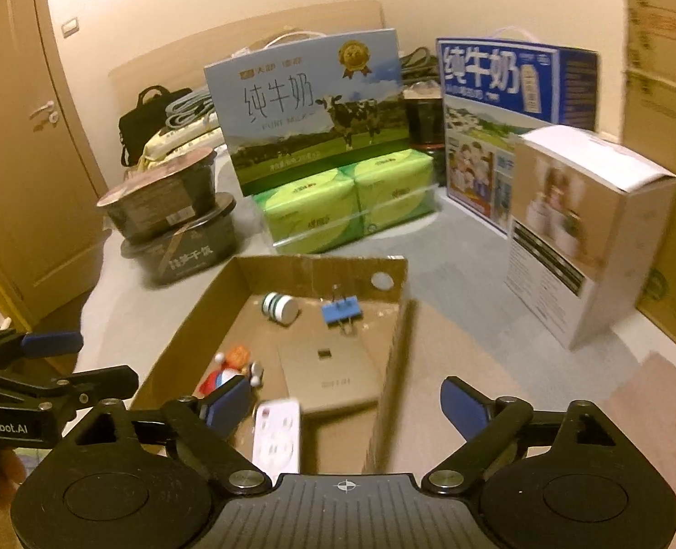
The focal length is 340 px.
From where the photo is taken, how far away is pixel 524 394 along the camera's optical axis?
0.260 metres

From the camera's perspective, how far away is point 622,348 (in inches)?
10.37

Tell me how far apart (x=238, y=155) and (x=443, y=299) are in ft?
1.061

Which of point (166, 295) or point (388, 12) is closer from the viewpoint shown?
point (166, 295)

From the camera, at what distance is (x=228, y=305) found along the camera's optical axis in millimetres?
391

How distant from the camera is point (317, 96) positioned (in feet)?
1.372

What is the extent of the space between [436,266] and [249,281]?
0.237 metres

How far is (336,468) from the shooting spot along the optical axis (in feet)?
0.796

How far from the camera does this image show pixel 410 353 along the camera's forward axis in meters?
0.323

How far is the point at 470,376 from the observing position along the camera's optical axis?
11.40 inches

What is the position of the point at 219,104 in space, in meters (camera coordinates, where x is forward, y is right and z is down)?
(0.381, -0.152, -0.221)

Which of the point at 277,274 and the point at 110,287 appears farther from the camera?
the point at 110,287

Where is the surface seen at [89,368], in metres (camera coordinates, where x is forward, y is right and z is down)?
(0.384, -0.365, 0.130)

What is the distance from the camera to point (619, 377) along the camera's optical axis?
24.0 cm

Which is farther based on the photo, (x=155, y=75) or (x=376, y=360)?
(x=155, y=75)

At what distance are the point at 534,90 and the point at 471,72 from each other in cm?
10.8

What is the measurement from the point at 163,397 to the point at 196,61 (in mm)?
1412

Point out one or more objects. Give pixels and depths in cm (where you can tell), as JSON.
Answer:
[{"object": "remote", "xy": [276, 434], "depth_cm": 23.1}, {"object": "door", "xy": [27, 166]}]
